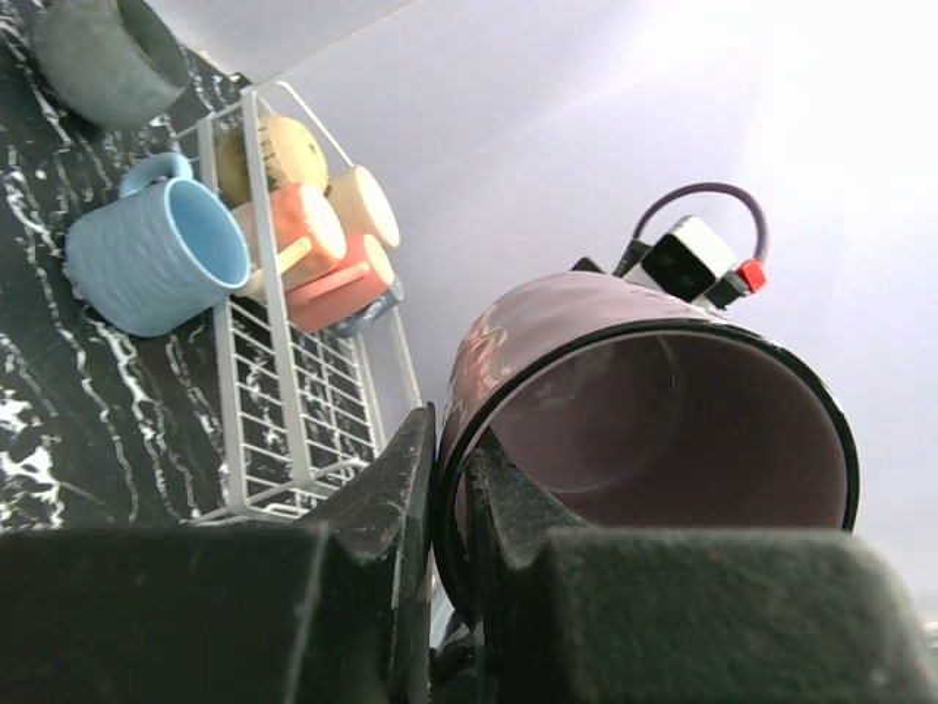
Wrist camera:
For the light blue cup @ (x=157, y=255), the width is 125 mm.
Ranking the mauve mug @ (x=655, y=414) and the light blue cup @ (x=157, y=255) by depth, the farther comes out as the light blue cup.
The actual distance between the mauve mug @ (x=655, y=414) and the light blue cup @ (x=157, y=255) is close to 347 mm.
